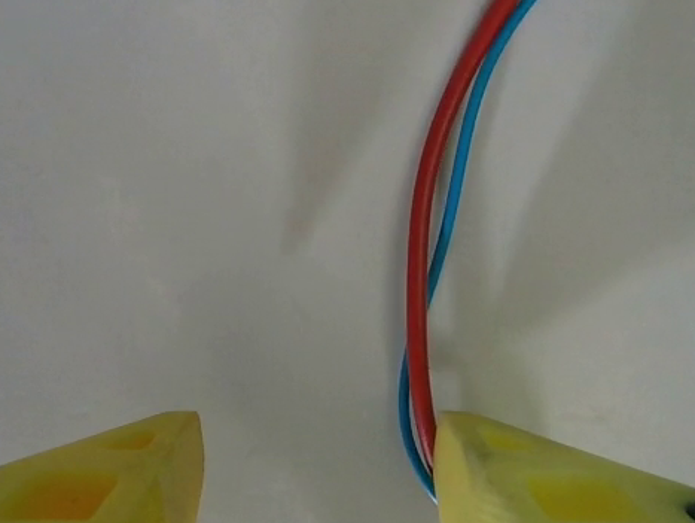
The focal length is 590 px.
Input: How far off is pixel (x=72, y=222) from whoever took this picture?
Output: 10.1 cm
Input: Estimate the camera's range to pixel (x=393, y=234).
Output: 9.7 cm
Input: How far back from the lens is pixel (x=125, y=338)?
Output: 10.4 cm
